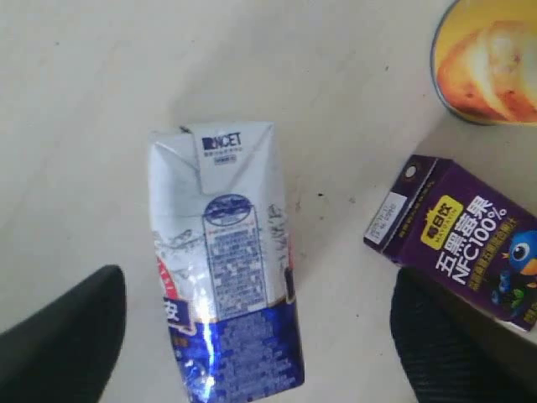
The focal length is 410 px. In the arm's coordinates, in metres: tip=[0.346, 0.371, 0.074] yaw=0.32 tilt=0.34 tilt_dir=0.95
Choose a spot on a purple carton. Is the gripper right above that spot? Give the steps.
Purple carton: at (440, 222)
Going straight down, the gripper lands at: (247, 268)
Offset right in the picture ≈ 0.092 m
Offset up in the picture ≈ 0.006 m
Picture right, in the arm's axes = (cos(yaw), sin(yaw)) = (cos(0.32), sin(0.32)) = (0.949, 0.315)
Picture up, in the arm's axes = (-sin(yaw), cos(yaw)) = (-0.315, 0.949)
Move = offset right × picture right + offset up × picture up = 0.092 × (0.949, 0.315) + 0.006 × (-0.315, 0.949) = (0.085, 0.035) m
Goal = tip + move = (0.346, 0.371) + (0.085, 0.035) = (0.431, 0.406) m
Length of the move = √(0.085² + 0.035²) = 0.092 m
Lined up (within 0.02 m)? 0.092 ≥ 0.02, so no
